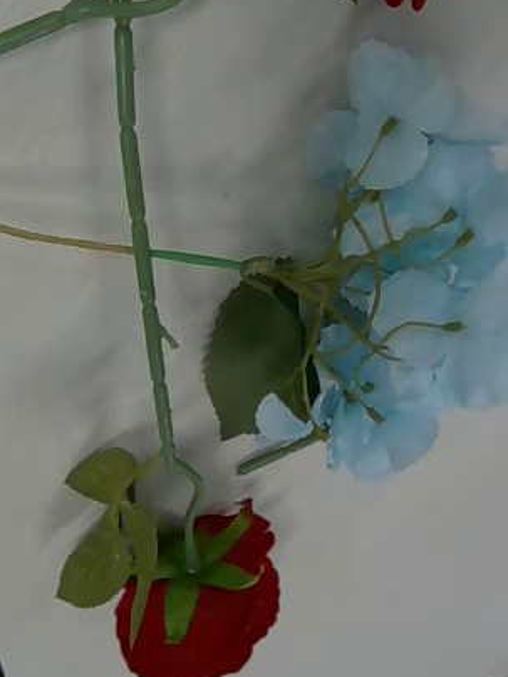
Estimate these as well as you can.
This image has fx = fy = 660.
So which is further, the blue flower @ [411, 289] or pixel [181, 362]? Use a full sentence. In this photo, of the blue flower @ [411, 289] and pixel [181, 362], the more distant one is pixel [181, 362].
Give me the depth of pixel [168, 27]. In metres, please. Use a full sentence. Seen from the camera, pixel [168, 27] lies at a depth of 0.231 m.
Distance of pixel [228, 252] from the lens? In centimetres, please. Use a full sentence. Pixel [228, 252] sits 28.8 cm from the camera.
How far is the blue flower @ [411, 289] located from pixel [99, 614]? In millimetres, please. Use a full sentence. The distance of the blue flower @ [411, 289] from pixel [99, 614] is about 280 mm.
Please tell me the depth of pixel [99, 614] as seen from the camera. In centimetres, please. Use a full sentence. From the lens, pixel [99, 614] is about 39.7 cm away.
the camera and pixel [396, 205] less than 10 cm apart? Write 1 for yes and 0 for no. 0
